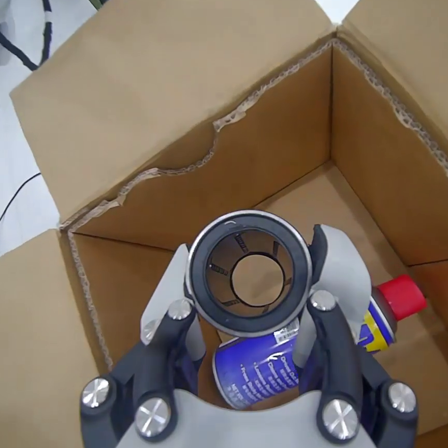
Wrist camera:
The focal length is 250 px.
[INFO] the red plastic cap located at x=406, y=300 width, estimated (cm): 3
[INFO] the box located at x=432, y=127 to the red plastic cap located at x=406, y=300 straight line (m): 0.14
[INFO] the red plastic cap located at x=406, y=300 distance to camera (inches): 8
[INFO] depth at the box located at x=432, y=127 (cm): 11
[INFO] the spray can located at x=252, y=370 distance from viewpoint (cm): 20
